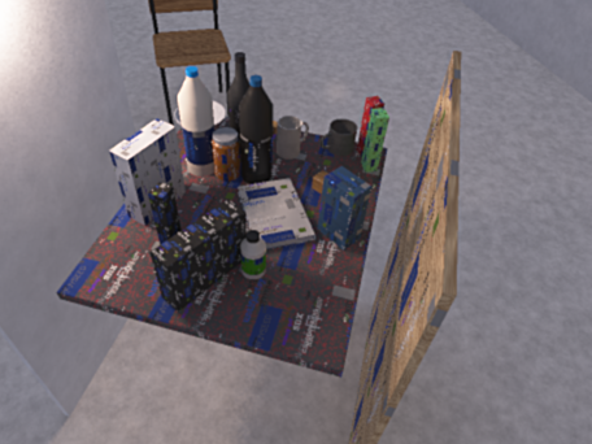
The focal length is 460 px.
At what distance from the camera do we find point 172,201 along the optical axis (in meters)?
1.046

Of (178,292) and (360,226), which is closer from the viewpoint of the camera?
(178,292)

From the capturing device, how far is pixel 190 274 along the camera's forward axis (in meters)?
0.968

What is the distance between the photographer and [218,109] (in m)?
1.489

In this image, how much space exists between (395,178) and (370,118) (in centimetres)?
151.4

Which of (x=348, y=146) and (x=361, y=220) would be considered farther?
(x=348, y=146)

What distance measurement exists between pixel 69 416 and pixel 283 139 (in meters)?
1.306

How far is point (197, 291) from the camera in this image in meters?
1.028

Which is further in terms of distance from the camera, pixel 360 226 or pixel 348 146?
pixel 348 146

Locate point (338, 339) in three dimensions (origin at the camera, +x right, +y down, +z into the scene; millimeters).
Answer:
(90, 250, 988)

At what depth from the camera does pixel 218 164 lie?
1.266m

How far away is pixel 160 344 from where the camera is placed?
6.328 feet

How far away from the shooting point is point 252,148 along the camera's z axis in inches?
47.78

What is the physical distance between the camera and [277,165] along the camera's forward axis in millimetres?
1372

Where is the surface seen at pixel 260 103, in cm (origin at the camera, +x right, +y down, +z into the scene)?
(-8.8, -29.4, 113.1)

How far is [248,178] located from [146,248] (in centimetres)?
34.5

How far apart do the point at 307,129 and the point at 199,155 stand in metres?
0.344

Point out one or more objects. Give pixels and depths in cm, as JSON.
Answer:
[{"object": "jar", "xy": [226, 153], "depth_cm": 123.3}, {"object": "box", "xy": [147, 166], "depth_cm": 108.6}, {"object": "bottle", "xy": [197, 123], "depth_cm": 119.1}, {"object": "mug", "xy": [290, 136], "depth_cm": 133.6}]
